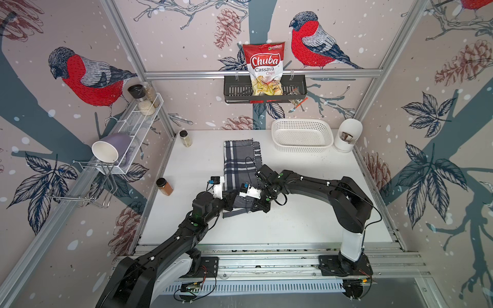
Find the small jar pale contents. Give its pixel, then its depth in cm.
(186, 141), 113.0 cm
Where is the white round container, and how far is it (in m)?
(349, 131), 1.068 m
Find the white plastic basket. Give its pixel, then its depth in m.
(288, 135), 1.210 m
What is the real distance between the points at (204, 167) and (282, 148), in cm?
45.8
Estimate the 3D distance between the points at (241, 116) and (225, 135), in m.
0.17
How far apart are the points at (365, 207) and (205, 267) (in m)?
0.63
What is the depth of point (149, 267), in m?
0.44
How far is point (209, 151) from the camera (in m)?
1.13
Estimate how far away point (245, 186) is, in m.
0.78
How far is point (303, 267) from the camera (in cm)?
76.3
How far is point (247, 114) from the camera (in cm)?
119.0
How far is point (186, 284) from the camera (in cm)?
72.6
